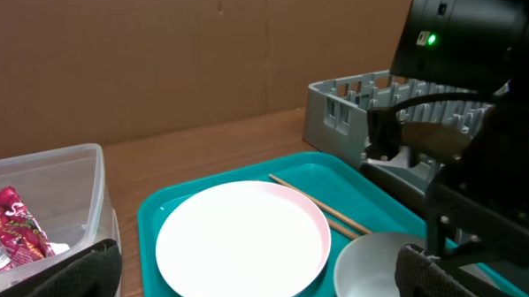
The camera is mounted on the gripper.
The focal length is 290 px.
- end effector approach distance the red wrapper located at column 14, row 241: 0.11 meters.
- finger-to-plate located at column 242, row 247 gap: 0.23 meters.
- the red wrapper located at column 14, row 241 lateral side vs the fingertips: Left.
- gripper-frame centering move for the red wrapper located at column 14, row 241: Left 0.21 meters, down 0.10 meters.
